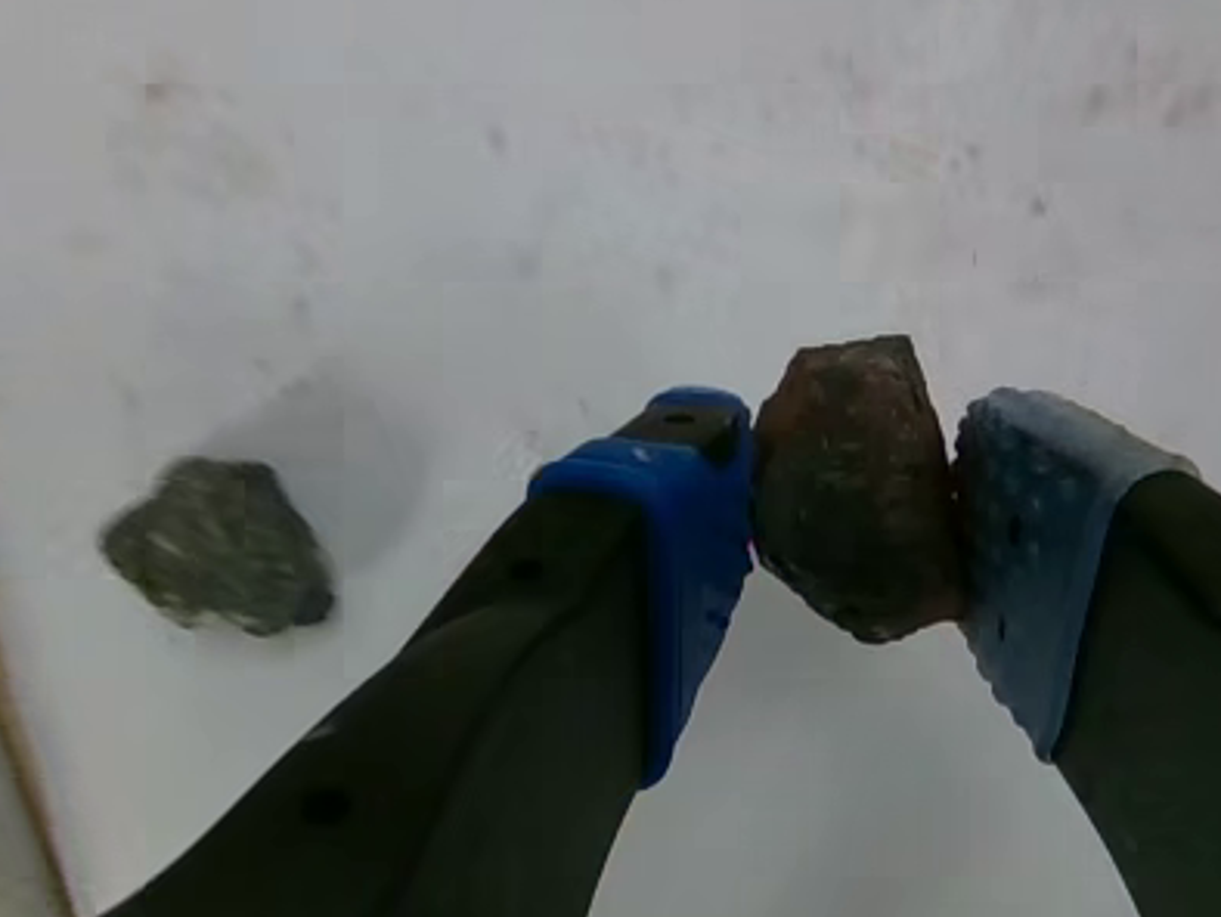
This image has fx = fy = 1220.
Q: If this photo were rotated 360 degrees, which side would the grey mineral be on, right or left?
A: left
Q: Pushing the grey mineral leftward: does that bring it nearer the image centre?
A: no
